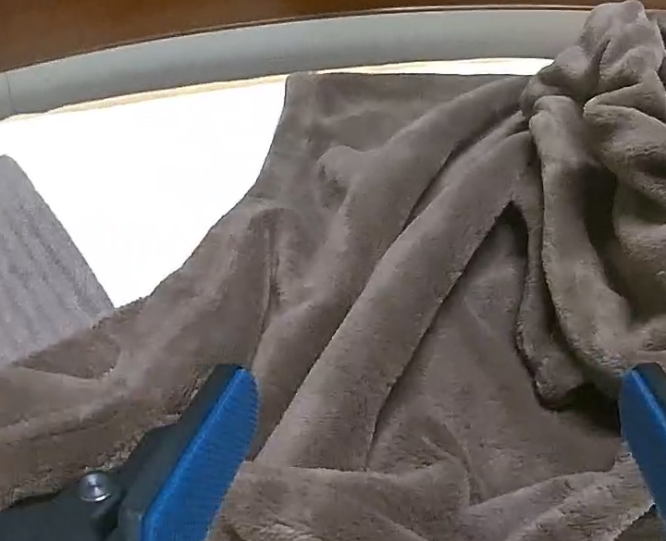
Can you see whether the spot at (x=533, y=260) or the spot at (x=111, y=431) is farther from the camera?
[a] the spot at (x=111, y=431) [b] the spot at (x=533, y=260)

b

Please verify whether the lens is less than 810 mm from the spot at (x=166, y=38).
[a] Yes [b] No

a

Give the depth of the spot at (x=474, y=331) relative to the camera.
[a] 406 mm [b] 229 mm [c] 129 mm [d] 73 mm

b

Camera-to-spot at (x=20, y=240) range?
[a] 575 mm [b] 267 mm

b

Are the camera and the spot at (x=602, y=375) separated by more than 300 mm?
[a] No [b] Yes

a

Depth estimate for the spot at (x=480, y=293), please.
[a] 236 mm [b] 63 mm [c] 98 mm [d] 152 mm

a

